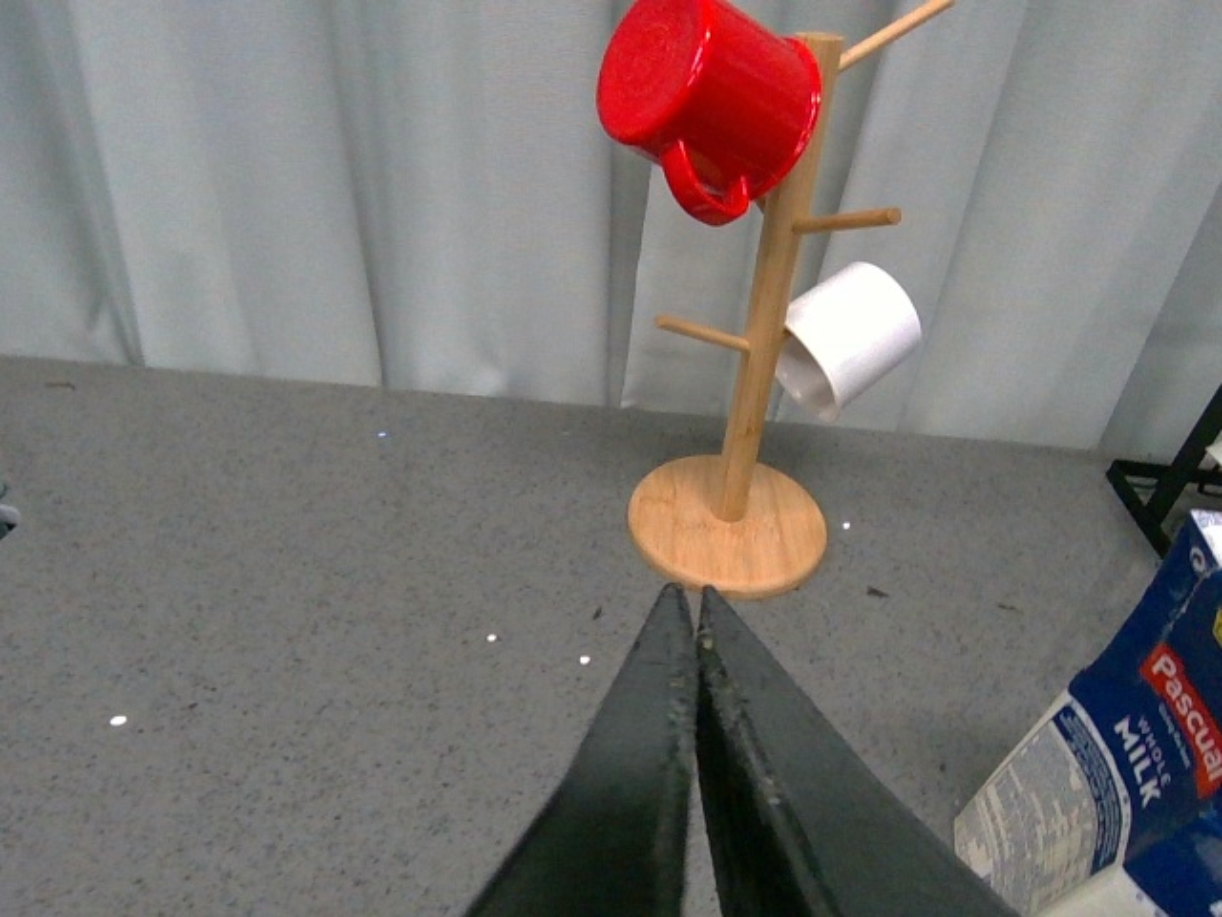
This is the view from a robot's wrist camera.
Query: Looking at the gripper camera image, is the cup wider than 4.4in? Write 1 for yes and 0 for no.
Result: 0
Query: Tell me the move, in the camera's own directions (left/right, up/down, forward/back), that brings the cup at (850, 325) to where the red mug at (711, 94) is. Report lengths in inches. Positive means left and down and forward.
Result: [3.6, -2.6, -4.8]
